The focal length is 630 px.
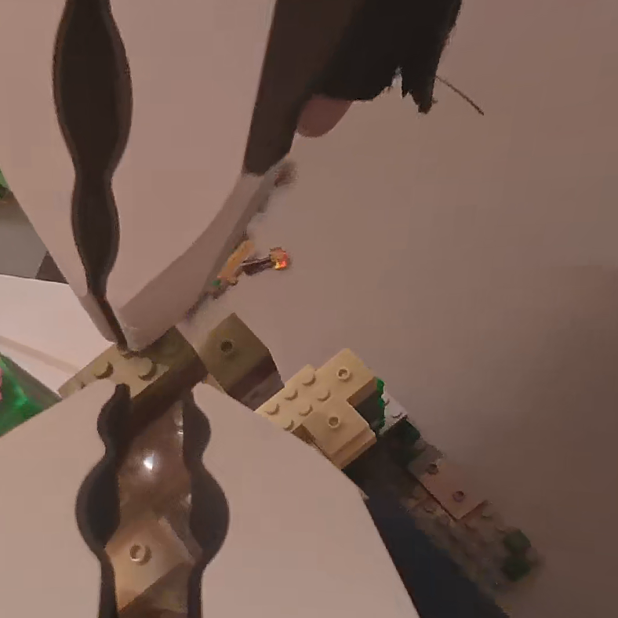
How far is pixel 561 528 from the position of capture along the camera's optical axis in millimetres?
287

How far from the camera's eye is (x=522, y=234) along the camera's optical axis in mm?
358

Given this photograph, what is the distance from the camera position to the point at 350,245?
1.209 ft

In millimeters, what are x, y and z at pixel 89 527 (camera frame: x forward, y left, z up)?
(85, 32, -32)

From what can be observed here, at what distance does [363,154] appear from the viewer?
15.57 inches

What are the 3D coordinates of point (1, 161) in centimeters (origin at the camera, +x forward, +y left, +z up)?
(11.9, 5.9, 2.8)

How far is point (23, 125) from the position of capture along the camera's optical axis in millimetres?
115

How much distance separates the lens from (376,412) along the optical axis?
0.866 feet

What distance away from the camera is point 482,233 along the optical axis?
361 millimetres

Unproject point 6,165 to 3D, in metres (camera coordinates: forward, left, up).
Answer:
(0.119, 0.058, 0.028)

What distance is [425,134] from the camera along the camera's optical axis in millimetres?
395

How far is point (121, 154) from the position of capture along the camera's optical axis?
11.1 cm
